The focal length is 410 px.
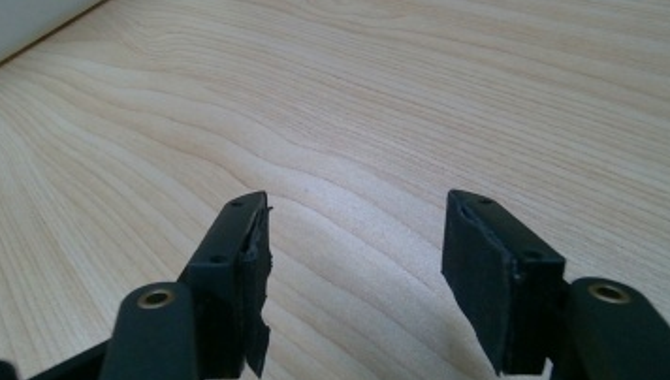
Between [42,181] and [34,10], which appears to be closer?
[42,181]

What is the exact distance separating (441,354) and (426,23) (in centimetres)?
16.6

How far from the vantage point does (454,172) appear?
15.0 centimetres

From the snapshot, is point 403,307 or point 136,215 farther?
point 136,215

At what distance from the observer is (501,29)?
0.197 metres

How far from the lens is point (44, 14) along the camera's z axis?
290 millimetres

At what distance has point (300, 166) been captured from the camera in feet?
0.544

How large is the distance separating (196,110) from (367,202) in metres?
0.109

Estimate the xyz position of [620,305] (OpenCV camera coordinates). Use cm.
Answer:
(4.3, 1.8, 6.3)

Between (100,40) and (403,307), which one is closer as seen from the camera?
(403,307)

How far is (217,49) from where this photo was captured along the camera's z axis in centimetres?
23.8

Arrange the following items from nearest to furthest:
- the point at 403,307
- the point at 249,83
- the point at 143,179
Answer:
the point at 403,307, the point at 143,179, the point at 249,83

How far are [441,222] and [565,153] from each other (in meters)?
0.052

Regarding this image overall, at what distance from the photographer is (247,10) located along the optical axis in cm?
26.1

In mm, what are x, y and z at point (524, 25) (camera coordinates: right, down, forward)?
(89, -78, 196)

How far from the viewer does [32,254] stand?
0.537 feet

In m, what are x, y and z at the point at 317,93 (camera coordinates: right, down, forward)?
(-0.009, -0.046, 0.194)

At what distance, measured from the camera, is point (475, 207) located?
0.293ft

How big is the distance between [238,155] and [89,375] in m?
0.125

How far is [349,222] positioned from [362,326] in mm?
37

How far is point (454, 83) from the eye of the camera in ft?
0.588

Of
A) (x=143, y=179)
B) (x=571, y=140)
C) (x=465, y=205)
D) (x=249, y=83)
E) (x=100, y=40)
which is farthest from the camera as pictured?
(x=100, y=40)

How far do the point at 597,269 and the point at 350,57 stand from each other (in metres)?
0.143
